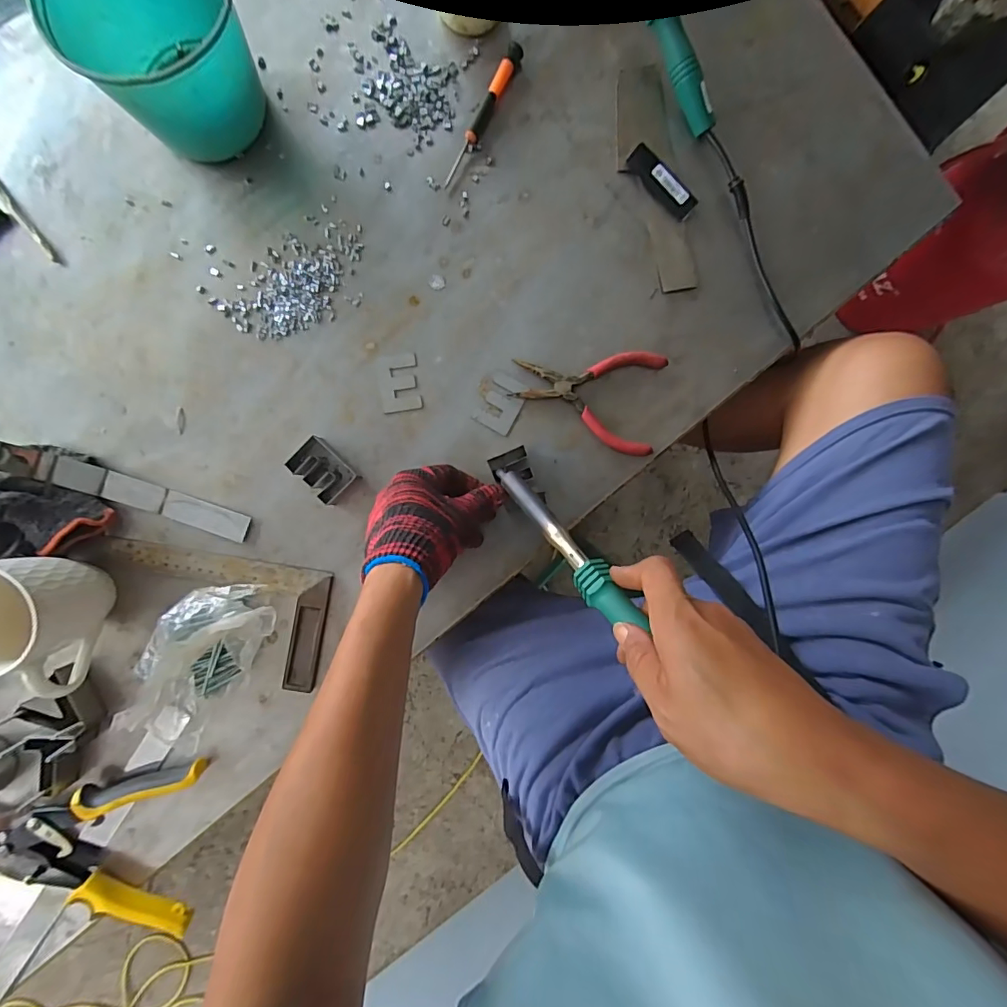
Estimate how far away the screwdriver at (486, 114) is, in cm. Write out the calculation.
Opposite edges: (521, 45), (444, 188)
Actual size across the view ~ 15.4 cm
Apparent size = sqrt((521 - 444)**2 + (188 - 45)**2) = 162 px
Focal length ~ 490 px
Distance from the camera = focal length * actual size / apparent size = 490 * 15.4 / 162 = 46.6 cm
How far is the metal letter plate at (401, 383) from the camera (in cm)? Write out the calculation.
Opposite edges: (395, 355), (404, 412)
Actual size across the view ~ 5.5 cm
Apparent size = sqrt((404 - 395)**2 + (412 - 355)**2) = 58 px
Distance from the camera = focal length * actual size / apparent size = 490 * 5.5 / 58 = 46.5 cm
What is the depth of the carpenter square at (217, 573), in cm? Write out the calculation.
Opposite edges: (98, 547), (333, 588)
Actual size across the view ~ 22.2 cm
Apparent size = sqrt((333 - 98)**2 + (588 - 547)**2) = 239 px
Distance from the camera = focal length * actual size / apparent size = 490 * 22.2 / 239 = 45.5 cm
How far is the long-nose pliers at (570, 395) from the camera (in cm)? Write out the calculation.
Opposite edges: (513, 359), (668, 359)
Actual size across the view ~ 15.1 cm
Apparent size = 668 - 513 = 155 px
Distance from the camera = focal length * actual size / apparent size = 490 * 15.1 / 155 = 47.7 cm
